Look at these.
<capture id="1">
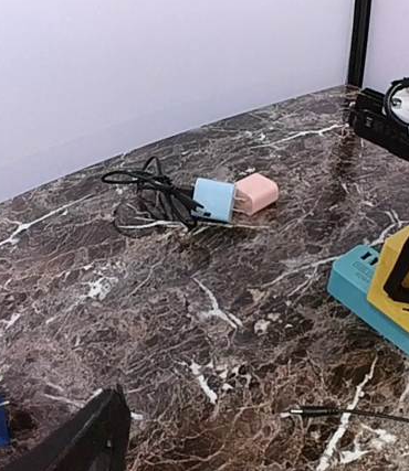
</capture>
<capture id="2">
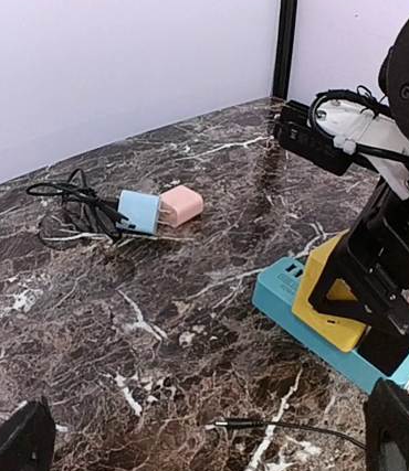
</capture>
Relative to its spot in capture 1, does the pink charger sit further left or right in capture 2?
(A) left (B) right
A

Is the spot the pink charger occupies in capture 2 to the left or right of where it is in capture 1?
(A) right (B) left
B

